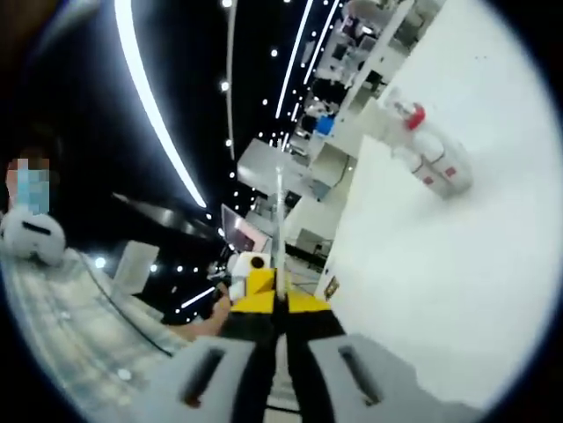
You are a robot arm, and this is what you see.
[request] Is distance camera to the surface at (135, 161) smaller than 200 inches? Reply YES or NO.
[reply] YES
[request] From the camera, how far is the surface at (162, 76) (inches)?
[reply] 60.0 inches
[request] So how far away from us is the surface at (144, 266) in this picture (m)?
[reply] 2.256 meters
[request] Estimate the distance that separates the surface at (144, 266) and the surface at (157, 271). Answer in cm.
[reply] 125.5 centimeters
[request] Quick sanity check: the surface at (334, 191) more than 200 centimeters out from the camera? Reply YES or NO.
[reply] YES
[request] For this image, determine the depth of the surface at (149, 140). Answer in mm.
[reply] 1976 millimeters
